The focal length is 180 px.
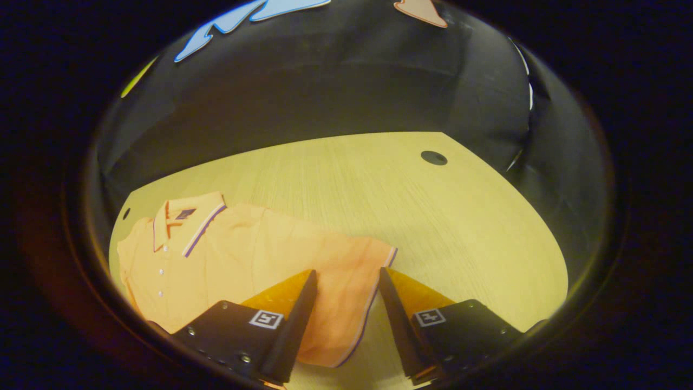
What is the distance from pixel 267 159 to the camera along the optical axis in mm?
287

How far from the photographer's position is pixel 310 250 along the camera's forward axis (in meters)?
0.158

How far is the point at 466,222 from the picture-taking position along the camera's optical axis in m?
0.171

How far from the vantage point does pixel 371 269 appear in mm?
140

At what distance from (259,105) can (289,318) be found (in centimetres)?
36.2

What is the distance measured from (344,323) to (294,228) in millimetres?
118

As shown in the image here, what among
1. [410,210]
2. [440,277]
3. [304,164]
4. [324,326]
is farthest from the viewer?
[304,164]

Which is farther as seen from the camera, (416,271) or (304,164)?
(304,164)

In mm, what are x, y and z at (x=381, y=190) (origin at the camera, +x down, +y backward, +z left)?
(-14, -217, -43)

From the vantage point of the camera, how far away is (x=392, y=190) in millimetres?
216

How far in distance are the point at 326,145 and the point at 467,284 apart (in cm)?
32.9

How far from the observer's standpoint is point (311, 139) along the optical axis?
1.134 ft

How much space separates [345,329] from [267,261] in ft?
0.325

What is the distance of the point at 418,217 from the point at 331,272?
0.114 m

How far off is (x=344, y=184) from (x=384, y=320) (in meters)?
0.185

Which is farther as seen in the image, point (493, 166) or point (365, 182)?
point (493, 166)

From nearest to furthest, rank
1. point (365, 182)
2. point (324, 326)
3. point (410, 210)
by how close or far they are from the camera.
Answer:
1. point (324, 326)
2. point (410, 210)
3. point (365, 182)

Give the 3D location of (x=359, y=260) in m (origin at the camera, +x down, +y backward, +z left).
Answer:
(0.062, -0.147, -0.011)

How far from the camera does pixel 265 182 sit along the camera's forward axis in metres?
0.237

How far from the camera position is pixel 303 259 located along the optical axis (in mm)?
151

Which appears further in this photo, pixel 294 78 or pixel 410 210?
pixel 294 78

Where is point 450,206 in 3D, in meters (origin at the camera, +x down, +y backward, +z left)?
(0.010, -0.192, -0.131)

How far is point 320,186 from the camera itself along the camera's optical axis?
0.743 ft
